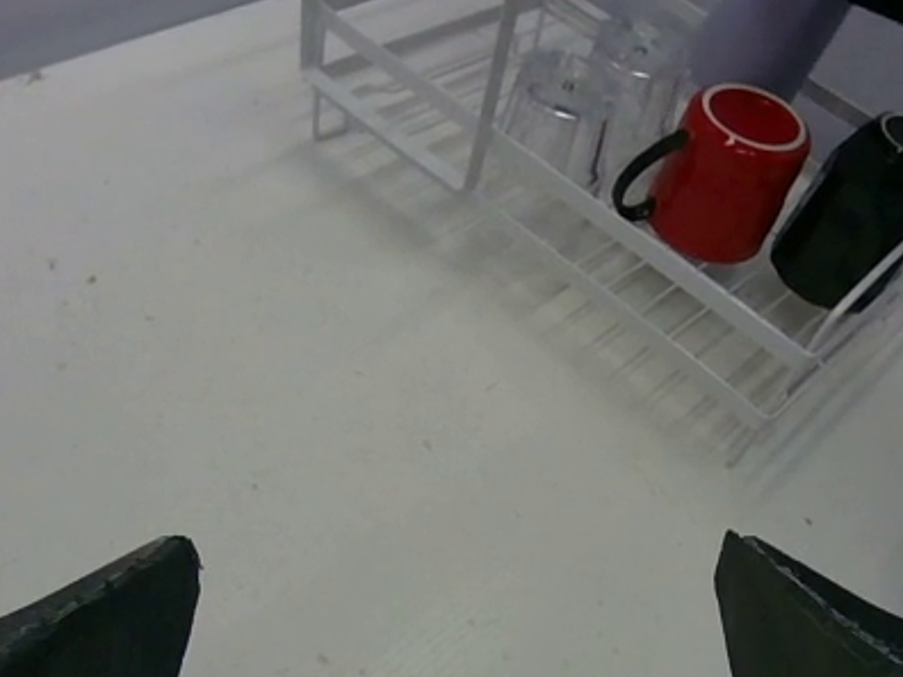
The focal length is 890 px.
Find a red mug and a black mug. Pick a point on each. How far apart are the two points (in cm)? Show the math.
Red mug: at (735, 158), depth ~ 54.4 cm
Black mug: at (885, 181), depth ~ 53.0 cm
Difference across the image ~ 8.9 cm
Depth difference = 54.4 - 53.0 = 1.4 cm
Total distance = sqrt(difference across the image**2 + depth difference**2) = sqrt(8.9**2 + 1.4**2) = 9.0 cm
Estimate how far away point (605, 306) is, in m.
0.561
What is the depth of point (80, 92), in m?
0.644
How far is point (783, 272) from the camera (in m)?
0.605
